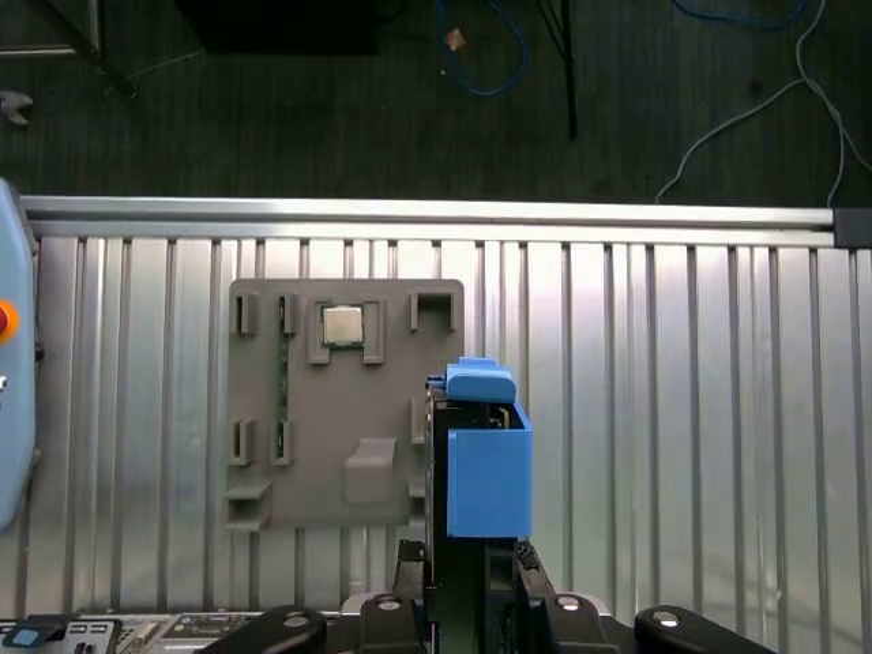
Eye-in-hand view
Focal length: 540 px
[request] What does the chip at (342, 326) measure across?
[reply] Approximately 3.3 centimetres
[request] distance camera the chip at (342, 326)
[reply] Approximately 46.3 centimetres
